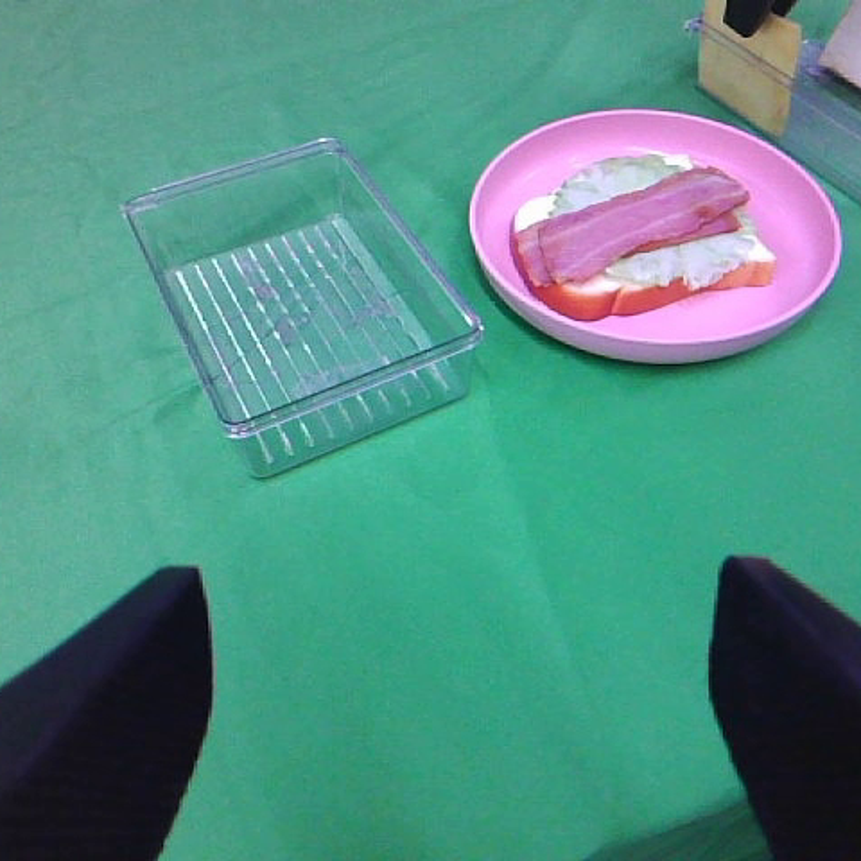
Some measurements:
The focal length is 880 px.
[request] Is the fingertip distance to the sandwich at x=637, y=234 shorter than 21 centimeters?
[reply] No
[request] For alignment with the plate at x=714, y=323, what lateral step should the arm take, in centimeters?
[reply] Right 14.9 centimeters
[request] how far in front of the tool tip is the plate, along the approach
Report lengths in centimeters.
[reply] 37.1 centimeters
